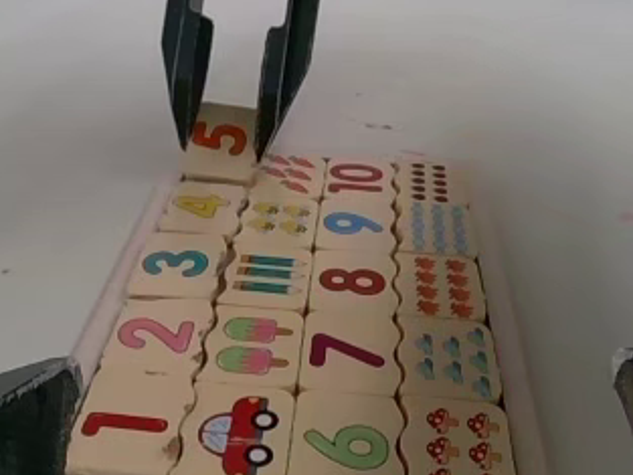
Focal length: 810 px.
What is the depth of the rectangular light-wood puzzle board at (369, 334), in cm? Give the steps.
True size ≈ 12.8 cm
Edges: (98, 307), (520, 350)
Size in pixels = √((520 - 98)² + (350 - 307)²) = 424 px
Distance from the camera = focal length × true size / size in pixels = 810 × 12.8 / 424 = 24.5 cm
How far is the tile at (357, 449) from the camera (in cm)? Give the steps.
True size ≈ 2.6 cm
Edges: (292, 443), (396, 454)
Size in pixels = √((396 - 292)² + (454 - 443)²) = 105 px
Distance from the camera = focal length × true size / size in pixels = 810 × 2.6 / 105 = 20.1 cm
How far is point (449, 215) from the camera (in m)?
0.298
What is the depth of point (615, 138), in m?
0.369
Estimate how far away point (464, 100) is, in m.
0.401
